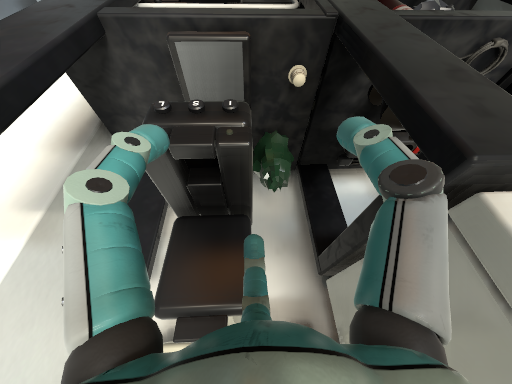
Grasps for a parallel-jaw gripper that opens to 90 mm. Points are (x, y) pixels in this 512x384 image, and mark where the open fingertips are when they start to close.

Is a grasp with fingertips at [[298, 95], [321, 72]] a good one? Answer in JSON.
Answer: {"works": false, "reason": "misses"}

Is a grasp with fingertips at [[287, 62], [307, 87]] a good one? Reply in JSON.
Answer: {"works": false, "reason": "blocked"}

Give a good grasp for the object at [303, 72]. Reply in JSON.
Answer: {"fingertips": [[288, 87], [309, 61]]}

